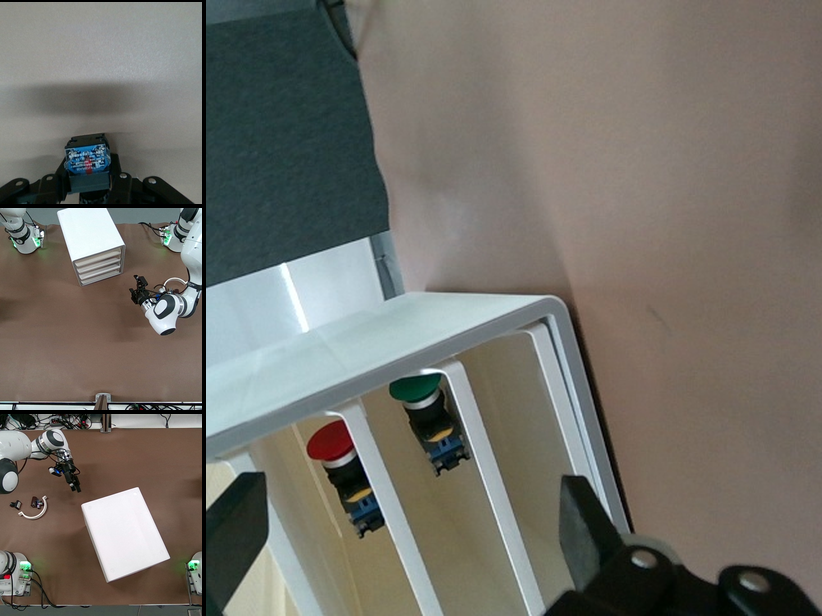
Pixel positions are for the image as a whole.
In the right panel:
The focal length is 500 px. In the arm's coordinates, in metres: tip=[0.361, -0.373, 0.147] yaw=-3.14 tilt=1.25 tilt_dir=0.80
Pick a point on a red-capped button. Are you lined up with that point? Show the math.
Red-capped button: at (332, 448)
Where the gripper would land if it went straight down: (751, 337)
Gap right in the image ≈ -0.112 m
Gap up in the image ≈ -0.144 m
Image right, in the arm's axes = (cos(yaw), sin(yaw)) = (cos(-3.14), sin(-3.14)) = (-1.000, -0.002)
Image up, in the arm's axes = (-sin(yaw), cos(yaw)) = (0.002, -1.000)
Move = gap right * image right + gap up * image up = -0.112 * (-1.000, -0.002) + (-0.144) * (0.002, -1.000) = (0.112, 0.144) m
New position = tip + move = (0.361, -0.373) + (0.112, 0.144) = (0.473, -0.229) m
Length of the move = sqrt(0.112^2 + 0.144^2) = 0.182 m
Lined up (within 0.02 m)? 0.182 >= 0.02, so no
